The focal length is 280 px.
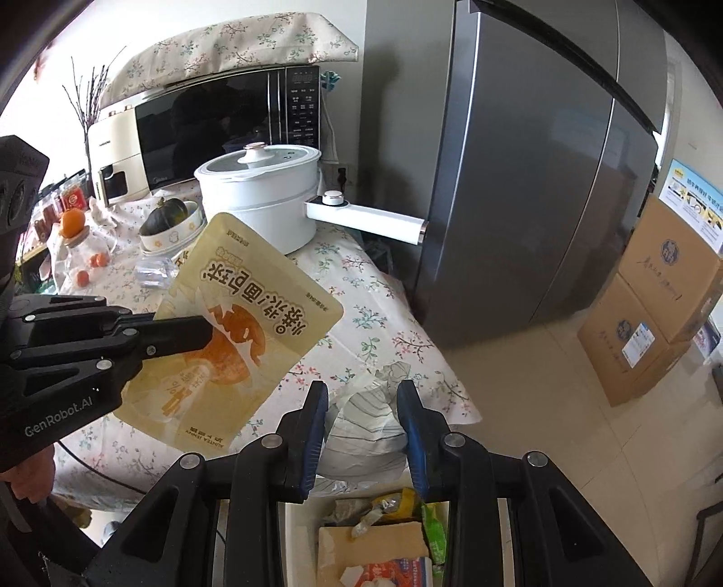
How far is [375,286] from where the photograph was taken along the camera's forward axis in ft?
1.448

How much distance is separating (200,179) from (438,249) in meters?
0.439

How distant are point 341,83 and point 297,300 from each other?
886mm

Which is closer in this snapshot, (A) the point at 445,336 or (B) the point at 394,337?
(B) the point at 394,337

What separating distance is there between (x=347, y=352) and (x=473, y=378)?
0.474 m

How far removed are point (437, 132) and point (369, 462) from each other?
496 millimetres

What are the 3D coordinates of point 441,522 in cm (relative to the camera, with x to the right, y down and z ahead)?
(11.2, 29.4, 30.9)

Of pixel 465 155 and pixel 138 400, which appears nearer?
pixel 138 400

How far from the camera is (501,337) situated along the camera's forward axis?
2.571 ft

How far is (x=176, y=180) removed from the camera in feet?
1.649

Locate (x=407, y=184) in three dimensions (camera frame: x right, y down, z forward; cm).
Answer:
(9.7, -29.0, 55.5)

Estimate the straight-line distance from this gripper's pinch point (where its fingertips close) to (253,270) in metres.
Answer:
0.088

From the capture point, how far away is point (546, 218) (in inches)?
19.01

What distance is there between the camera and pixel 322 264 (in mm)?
482

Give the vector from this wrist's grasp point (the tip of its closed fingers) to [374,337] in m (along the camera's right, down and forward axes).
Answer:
(0.014, -0.010, 0.237)

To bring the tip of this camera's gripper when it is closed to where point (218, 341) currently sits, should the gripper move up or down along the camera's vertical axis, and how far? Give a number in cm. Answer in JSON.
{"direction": "up", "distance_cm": 2.3}

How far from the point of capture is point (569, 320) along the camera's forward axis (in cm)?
87.3

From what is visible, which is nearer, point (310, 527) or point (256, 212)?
point (310, 527)

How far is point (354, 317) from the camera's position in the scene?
394mm

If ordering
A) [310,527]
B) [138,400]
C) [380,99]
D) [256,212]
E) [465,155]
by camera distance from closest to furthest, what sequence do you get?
[138,400], [310,527], [465,155], [256,212], [380,99]

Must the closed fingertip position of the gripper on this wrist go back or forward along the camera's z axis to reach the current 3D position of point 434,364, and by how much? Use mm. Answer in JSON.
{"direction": "forward", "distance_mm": 211}

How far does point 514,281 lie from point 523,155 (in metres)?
0.318

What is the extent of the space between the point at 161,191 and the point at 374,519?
0.867m

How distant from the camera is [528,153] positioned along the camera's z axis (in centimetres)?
36.2

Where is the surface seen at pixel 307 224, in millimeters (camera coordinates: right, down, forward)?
(-102, -170, 482)

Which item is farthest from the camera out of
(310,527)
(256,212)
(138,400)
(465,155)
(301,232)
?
(301,232)

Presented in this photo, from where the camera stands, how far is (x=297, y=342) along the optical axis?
6.62 inches
